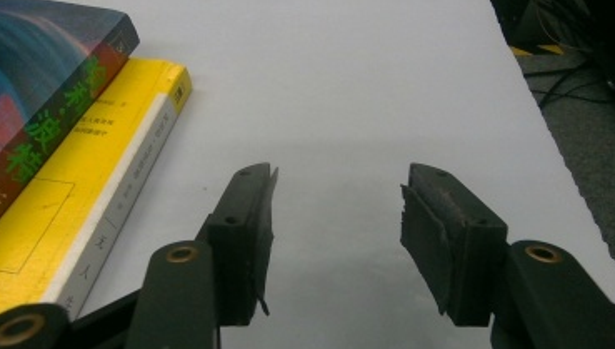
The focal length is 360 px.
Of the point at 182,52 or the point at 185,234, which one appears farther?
the point at 182,52

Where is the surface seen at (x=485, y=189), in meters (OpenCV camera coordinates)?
(0.068, 0.006, 0.138)

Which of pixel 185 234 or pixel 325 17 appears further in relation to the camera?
pixel 325 17

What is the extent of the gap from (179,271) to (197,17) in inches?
7.61

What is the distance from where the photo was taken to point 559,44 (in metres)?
1.132

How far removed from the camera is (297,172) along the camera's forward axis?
147mm

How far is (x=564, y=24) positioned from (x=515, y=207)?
4.409ft

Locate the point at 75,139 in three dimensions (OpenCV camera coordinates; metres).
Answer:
(-0.091, -0.014, 0.140)

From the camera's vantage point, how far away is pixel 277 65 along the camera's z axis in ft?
0.610

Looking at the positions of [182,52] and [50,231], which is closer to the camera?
[50,231]

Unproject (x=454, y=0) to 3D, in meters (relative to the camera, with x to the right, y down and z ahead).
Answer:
(0.088, -0.104, 0.214)

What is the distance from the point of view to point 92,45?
0.148 metres

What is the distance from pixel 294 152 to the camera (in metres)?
0.153

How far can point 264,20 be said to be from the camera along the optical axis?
0.210 meters

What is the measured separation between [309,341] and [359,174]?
0.211ft

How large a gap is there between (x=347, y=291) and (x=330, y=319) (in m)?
0.010

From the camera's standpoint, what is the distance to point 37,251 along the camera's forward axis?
4.51 inches

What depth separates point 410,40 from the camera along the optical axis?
19.3 cm

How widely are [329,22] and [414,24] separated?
1.89 inches

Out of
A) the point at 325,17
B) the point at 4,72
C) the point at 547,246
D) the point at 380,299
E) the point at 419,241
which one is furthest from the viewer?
the point at 325,17

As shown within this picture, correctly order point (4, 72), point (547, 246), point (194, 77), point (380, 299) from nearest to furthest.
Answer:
point (547, 246)
point (380, 299)
point (4, 72)
point (194, 77)

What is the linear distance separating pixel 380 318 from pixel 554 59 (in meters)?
1.288

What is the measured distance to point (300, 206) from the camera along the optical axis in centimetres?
13.8
